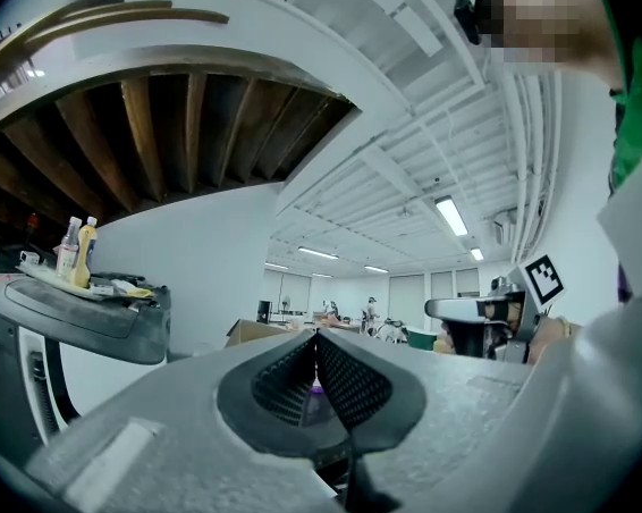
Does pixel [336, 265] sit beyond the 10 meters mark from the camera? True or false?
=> false
